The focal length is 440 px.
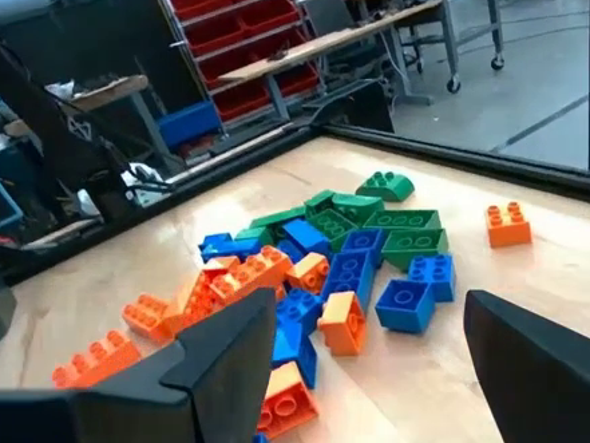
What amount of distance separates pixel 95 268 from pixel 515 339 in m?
0.622

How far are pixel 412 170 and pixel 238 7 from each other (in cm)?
450.3

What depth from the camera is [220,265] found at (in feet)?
1.386

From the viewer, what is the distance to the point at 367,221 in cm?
40.9

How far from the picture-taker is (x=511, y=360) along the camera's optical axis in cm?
8.1

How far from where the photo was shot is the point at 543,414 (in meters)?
0.071

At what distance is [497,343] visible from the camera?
0.285 ft

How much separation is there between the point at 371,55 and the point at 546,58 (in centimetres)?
160.3

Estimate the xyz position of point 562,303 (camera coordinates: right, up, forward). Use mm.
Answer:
(177, -54, 270)

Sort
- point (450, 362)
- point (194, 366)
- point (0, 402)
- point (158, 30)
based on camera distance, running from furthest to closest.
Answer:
point (158, 30)
point (450, 362)
point (194, 366)
point (0, 402)

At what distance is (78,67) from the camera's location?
4281 millimetres

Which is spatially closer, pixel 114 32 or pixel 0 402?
pixel 0 402

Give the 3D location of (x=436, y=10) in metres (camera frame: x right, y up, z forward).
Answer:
(1.175, 1.747, 3.512)

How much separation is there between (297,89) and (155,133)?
1.908 metres

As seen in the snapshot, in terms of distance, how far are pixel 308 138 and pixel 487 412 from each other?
630mm

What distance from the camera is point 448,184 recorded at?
465 millimetres

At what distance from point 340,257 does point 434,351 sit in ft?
0.387

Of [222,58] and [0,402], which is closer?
[0,402]

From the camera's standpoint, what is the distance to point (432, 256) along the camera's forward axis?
13.26 inches

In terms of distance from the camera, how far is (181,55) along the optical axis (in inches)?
179.54

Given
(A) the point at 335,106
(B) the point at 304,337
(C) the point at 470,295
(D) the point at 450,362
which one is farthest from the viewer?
(A) the point at 335,106

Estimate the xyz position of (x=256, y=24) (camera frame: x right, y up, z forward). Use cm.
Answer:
(-39.0, 203.7, 458.3)

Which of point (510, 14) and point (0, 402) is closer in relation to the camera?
point (0, 402)
